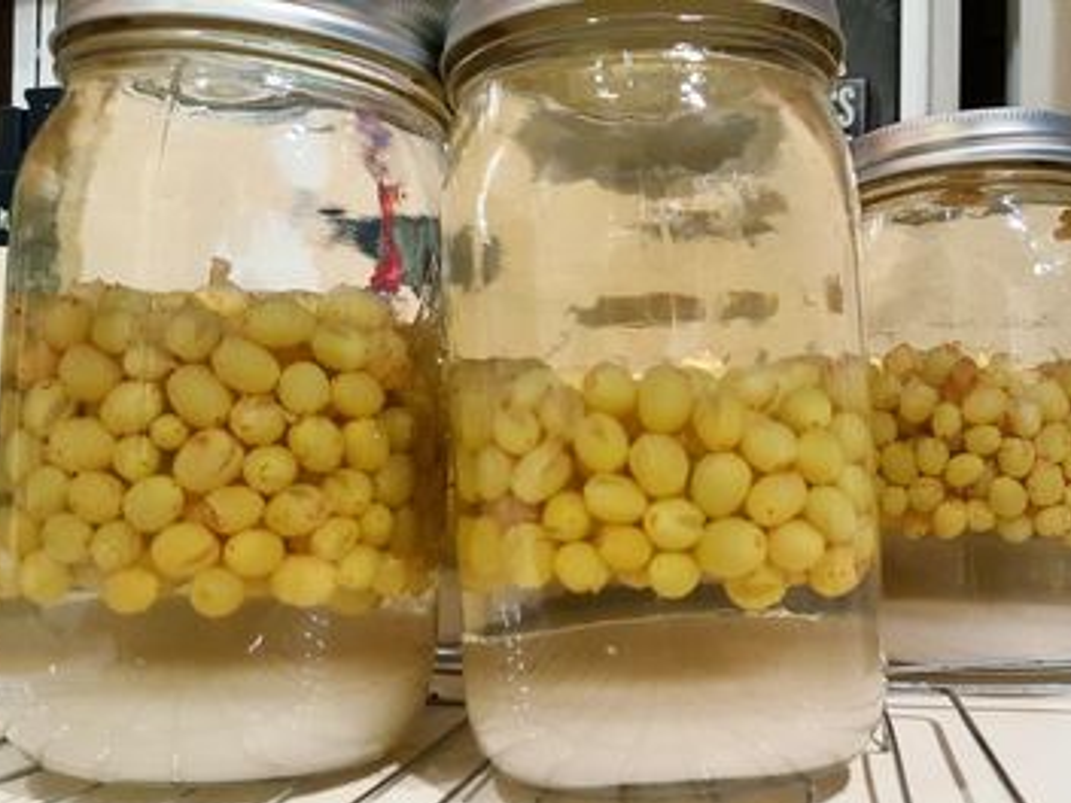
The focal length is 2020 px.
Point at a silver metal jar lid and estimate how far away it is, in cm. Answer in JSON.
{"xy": [981, 141], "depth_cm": 66.3}
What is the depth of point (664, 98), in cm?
53.0
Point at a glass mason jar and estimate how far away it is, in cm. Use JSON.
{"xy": [996, 390], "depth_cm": 65.1}
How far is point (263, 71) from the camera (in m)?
0.54
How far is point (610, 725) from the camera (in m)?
0.50
